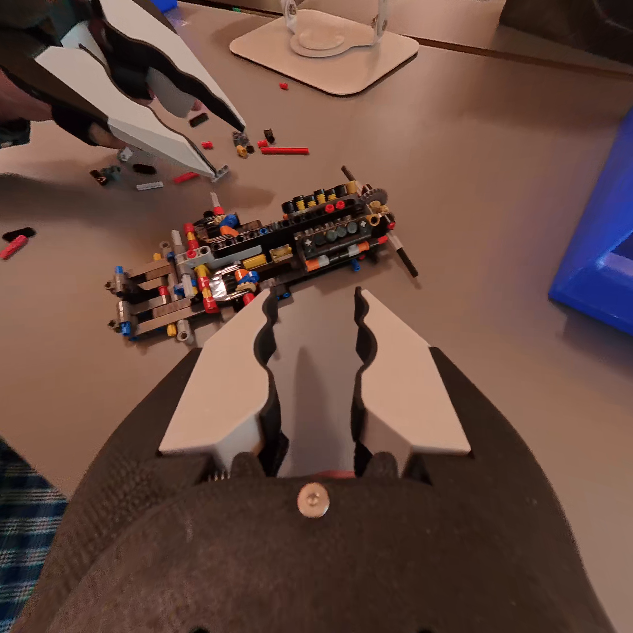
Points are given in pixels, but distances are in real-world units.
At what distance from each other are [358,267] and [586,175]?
0.229 meters

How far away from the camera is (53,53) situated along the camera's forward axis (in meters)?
0.154

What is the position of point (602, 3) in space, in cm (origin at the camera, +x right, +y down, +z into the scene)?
(32.4, -35.4, 30.1)

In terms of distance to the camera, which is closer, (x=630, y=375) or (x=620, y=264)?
(x=620, y=264)

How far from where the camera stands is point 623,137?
9.06 inches

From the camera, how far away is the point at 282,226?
0.591 ft

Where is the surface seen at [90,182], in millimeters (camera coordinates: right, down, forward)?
(-220, -130, 259)

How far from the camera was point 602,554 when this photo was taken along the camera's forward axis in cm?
12.4

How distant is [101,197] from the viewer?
0.249m

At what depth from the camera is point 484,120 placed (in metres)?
0.278

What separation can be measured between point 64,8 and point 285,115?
7.30 inches

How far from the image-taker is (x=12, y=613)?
0.596 feet

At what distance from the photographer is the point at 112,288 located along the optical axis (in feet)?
0.605

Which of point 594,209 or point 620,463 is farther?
point 594,209

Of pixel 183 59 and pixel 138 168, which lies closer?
pixel 183 59

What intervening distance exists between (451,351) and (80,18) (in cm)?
31.6

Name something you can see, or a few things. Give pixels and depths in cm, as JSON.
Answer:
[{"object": "chassis", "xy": [260, 250], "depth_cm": 18.6}]

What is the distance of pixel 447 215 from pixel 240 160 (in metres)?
0.204
